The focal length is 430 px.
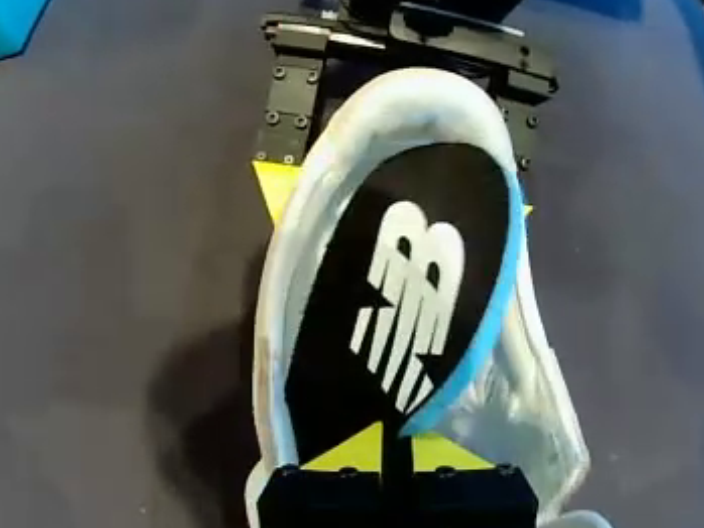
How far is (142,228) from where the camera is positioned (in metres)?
0.208

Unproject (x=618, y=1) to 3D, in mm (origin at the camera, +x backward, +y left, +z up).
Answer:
(-271, -230, 238)

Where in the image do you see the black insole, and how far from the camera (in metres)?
(394, 293), 0.111 metres

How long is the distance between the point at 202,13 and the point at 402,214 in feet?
0.735

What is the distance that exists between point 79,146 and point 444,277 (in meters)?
0.229

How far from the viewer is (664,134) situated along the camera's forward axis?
9.80 inches

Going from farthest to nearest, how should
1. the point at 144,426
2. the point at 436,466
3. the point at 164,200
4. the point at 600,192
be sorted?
the point at 600,192
the point at 164,200
the point at 144,426
the point at 436,466

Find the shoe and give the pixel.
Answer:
[545,393]

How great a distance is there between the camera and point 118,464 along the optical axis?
186mm

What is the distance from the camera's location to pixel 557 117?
0.240 m

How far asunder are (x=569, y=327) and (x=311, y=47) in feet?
0.647

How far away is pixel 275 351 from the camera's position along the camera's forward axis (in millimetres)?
118

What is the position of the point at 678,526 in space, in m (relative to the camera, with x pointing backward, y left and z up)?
(-0.198, -0.232, -0.198)

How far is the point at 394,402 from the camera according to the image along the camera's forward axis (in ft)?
0.356

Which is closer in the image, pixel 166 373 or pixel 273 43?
pixel 273 43

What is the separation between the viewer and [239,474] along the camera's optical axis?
19.2cm

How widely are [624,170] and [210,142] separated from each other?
10.23 inches

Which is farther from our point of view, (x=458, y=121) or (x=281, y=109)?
(x=281, y=109)

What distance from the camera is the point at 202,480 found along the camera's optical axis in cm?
18.9
